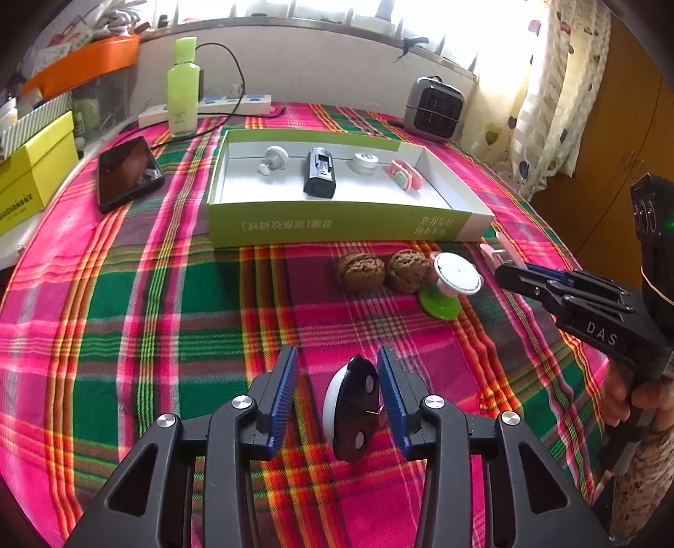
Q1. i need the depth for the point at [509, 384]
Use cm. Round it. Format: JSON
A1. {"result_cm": 14}

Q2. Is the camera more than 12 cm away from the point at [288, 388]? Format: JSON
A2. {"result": false}

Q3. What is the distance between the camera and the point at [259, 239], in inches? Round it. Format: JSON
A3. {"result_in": 7}

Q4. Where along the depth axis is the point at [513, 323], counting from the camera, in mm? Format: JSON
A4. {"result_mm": 176}

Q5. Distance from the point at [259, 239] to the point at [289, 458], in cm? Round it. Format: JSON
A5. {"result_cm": 13}

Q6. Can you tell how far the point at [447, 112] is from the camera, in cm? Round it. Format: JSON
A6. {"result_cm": 40}

